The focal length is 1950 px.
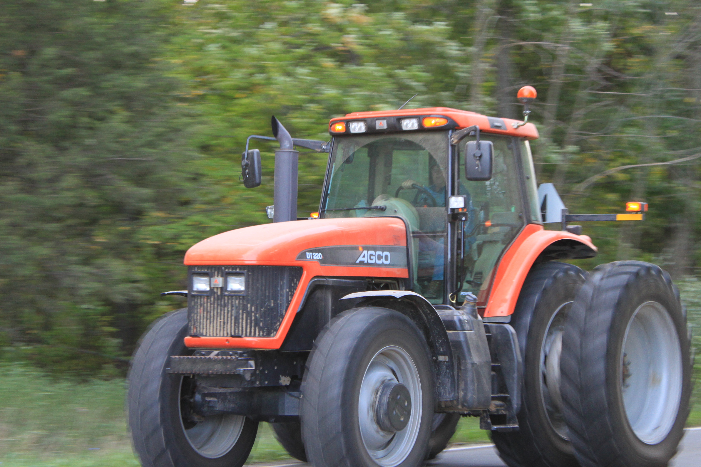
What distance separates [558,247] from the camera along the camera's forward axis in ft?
58.1

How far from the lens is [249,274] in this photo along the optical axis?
45.4ft

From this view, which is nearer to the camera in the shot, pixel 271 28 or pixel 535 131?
pixel 535 131

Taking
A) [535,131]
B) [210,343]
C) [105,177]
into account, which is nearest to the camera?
[210,343]

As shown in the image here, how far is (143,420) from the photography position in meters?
14.3

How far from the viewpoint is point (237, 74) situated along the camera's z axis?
2700 cm

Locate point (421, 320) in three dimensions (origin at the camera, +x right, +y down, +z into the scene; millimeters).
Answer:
(541, 665, 14944)

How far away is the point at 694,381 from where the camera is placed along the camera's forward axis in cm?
1868

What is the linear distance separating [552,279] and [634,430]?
153 centimetres

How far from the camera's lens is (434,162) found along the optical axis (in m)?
15.9

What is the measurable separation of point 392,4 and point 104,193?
277 inches

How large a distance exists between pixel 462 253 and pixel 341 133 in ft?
5.56

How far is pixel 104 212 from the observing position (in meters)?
25.7

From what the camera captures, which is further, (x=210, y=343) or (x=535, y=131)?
(x=535, y=131)

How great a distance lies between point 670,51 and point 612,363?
59.7 feet

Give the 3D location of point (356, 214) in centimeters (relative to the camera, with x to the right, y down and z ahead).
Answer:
(5, -15, 1622)

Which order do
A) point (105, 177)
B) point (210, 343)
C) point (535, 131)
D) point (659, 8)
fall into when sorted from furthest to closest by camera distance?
point (659, 8)
point (105, 177)
point (535, 131)
point (210, 343)

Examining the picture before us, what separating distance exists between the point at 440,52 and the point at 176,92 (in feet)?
16.0

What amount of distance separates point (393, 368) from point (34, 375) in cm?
1145

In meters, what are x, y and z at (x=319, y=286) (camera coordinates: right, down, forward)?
(-0.22, 0.38, 14.18)

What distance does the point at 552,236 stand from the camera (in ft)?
56.1

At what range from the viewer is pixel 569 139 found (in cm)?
3203

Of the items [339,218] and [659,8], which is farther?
[659,8]
